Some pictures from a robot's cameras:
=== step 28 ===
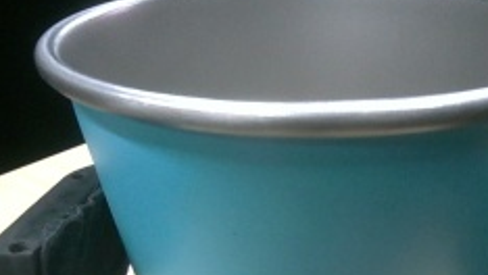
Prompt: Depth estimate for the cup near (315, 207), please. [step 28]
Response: Around 4.7 cm

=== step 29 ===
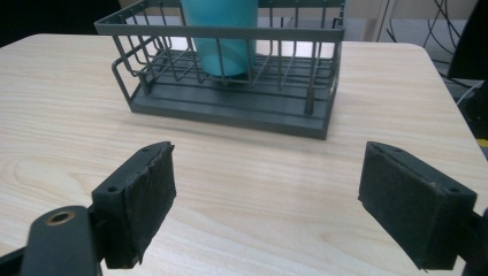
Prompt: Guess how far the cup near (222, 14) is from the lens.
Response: Around 20.9 cm

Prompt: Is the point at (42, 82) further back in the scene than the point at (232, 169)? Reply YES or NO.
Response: YES

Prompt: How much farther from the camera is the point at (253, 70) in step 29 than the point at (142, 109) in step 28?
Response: 22.5 cm

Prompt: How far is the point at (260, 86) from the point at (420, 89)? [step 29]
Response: Around 19.1 cm

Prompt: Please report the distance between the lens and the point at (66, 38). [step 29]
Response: Around 53.6 cm

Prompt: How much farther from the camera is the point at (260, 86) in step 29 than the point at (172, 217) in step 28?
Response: 21.7 cm

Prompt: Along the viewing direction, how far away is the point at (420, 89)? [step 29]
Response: Around 29.2 cm

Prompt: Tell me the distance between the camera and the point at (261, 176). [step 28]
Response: Around 4.6 cm

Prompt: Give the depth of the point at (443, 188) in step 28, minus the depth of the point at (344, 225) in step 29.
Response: -12.8 cm

